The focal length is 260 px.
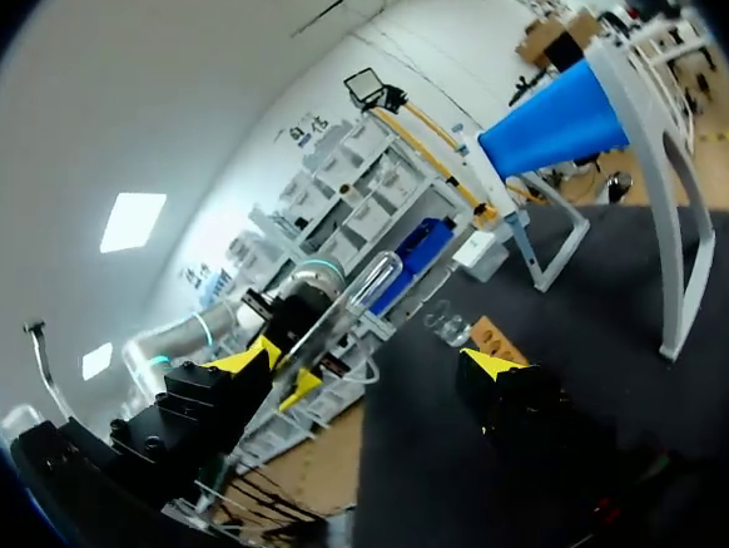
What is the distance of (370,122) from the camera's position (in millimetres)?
1727

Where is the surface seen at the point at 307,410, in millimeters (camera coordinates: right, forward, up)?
(-548, 2280, -1328)

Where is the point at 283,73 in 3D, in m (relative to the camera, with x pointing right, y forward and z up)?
(-0.769, 1.878, 1.875)

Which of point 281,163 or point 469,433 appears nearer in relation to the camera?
point 469,433

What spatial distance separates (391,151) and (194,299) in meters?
2.70

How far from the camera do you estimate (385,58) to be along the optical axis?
202.5 centimetres

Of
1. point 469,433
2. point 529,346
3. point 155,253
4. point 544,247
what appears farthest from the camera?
point 155,253

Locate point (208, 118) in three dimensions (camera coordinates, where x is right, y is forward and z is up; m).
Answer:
(-1.297, 1.623, 1.262)

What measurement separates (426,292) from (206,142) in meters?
2.40

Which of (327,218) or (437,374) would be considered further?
(327,218)

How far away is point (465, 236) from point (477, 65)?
1.91m

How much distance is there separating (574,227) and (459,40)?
296.0cm

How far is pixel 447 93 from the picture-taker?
2082mm

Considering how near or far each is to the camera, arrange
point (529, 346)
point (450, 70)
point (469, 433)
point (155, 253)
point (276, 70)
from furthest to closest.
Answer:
point (155, 253) > point (450, 70) > point (276, 70) > point (529, 346) > point (469, 433)

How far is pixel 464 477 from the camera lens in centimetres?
24.9

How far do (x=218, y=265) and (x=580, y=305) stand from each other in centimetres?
296.6

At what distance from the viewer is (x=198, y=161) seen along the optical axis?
1.94 meters

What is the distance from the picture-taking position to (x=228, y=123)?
189.5 centimetres

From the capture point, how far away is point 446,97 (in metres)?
2.09

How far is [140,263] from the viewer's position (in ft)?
7.00

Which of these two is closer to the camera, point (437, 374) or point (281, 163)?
point (437, 374)

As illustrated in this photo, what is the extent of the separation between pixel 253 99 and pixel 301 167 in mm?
836

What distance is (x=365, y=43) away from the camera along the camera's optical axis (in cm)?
198.7
